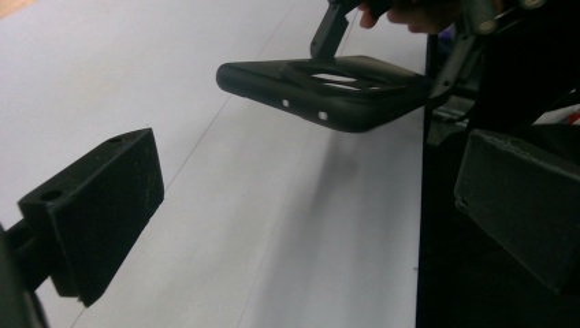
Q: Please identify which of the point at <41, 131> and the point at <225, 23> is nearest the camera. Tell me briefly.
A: The point at <41, 131> sits closer.
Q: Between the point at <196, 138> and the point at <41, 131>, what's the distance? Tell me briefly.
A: My estimate is 5.2 inches.
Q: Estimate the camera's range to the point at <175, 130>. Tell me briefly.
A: Maybe 10.8 inches.
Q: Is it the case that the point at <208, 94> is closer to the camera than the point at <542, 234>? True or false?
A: false
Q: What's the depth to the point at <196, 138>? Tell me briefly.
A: Approximately 10.6 inches.
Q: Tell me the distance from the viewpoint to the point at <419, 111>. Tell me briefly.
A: Depth: 12.8 inches.
